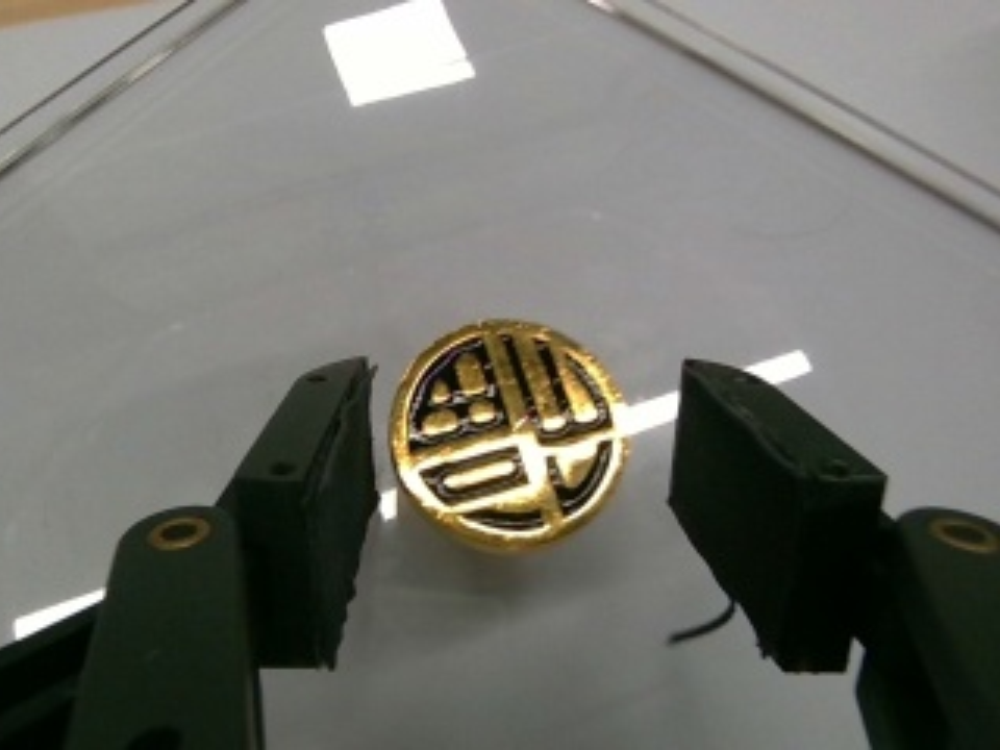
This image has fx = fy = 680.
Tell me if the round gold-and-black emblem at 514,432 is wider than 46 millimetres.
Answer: No
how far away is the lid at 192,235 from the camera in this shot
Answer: About 15 centimetres
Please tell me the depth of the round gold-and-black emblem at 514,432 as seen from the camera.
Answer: About 9 centimetres
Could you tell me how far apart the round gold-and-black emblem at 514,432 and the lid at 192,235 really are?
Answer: About 9 centimetres
